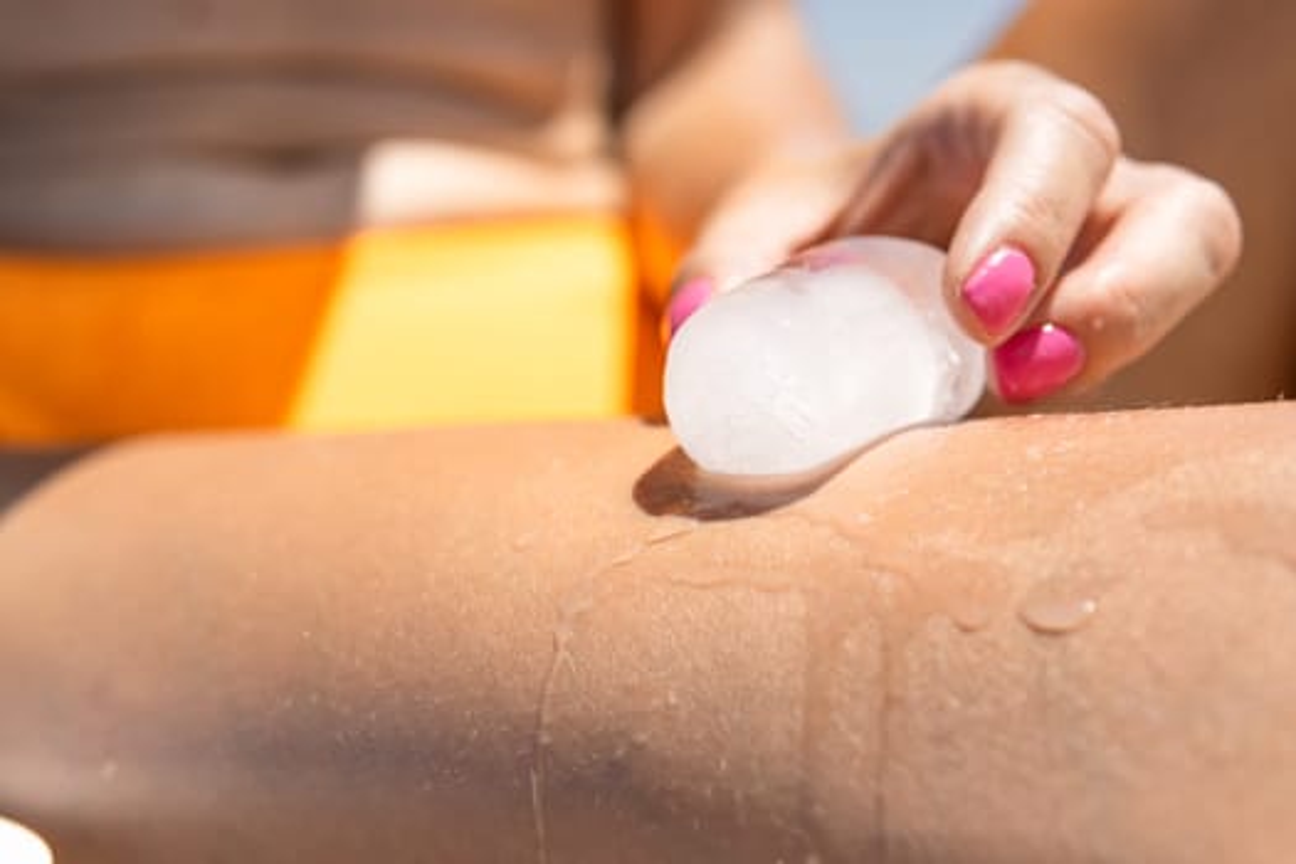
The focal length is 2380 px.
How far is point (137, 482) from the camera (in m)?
0.451
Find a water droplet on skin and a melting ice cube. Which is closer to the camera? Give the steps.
Water droplet on skin: at (1057, 606), depth ≈ 31.4 cm
Melting ice cube: at (820, 361), depth ≈ 35.9 cm
Comparison: 31.4 < 35.9
Answer: water droplet on skin
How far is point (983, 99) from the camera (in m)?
0.421
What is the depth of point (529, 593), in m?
0.363
